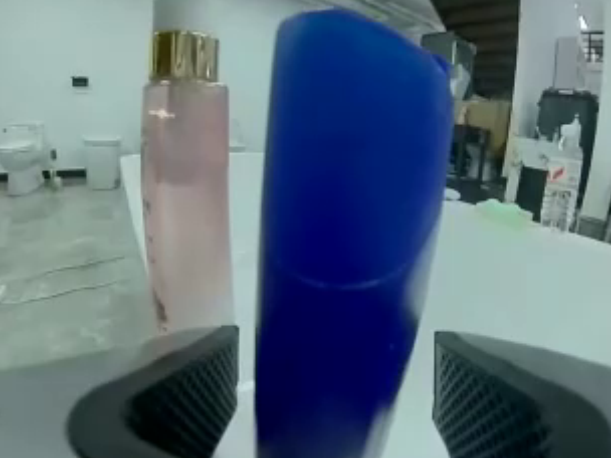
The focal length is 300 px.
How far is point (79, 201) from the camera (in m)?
2.13
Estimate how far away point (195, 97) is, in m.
0.14
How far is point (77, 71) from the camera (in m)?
2.62
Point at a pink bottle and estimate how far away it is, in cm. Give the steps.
Position in the image: (185, 189)
Edge pixels: (142, 164), (229, 161)
Size in pixels = sqrt((229 - 142)**2 + (164 - 161)**2) = 87 px
True size ~ 4.5 cm
Distance from the camera = focal length * true size / size in pixels = 300 * 4.5 / 87 = 15.5 cm
